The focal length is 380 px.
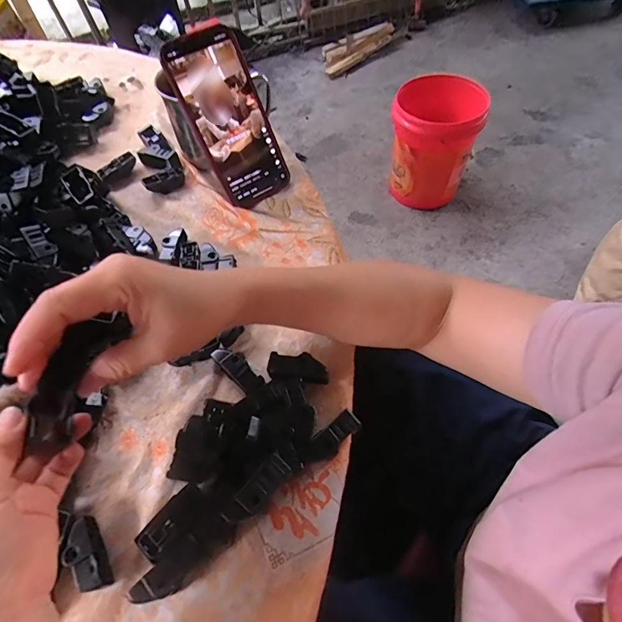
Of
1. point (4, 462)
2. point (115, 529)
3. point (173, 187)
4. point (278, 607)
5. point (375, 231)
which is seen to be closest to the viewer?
point (4, 462)

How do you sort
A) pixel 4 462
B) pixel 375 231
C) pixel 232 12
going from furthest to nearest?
1. pixel 232 12
2. pixel 375 231
3. pixel 4 462

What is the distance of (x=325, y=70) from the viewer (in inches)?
53.51

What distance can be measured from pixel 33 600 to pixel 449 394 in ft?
1.439

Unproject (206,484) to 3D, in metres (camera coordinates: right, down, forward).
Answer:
(-0.075, 0.123, 0.268)

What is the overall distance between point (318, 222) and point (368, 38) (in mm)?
1190

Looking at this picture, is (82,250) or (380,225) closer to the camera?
(82,250)

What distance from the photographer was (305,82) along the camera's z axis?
136.9 cm

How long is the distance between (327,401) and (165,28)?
1.526m

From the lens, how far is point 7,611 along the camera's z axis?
0.555ft

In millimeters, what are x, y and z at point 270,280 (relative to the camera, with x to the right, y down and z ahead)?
(-28, -21, 265)

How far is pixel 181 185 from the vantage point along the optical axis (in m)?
0.430

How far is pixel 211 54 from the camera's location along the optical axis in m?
0.348

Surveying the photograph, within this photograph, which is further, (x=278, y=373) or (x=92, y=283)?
(x=278, y=373)

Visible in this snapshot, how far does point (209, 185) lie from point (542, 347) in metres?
0.358

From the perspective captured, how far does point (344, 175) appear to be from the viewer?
4.375 feet

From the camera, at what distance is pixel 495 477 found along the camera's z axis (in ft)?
1.534

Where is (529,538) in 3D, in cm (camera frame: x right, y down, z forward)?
(16.1, 16.8, 27.8)

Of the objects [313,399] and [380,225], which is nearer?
[313,399]

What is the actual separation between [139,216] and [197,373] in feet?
0.661

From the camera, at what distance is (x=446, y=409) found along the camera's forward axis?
49.1cm

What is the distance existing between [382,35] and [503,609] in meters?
1.469

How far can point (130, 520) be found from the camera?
0.272 meters
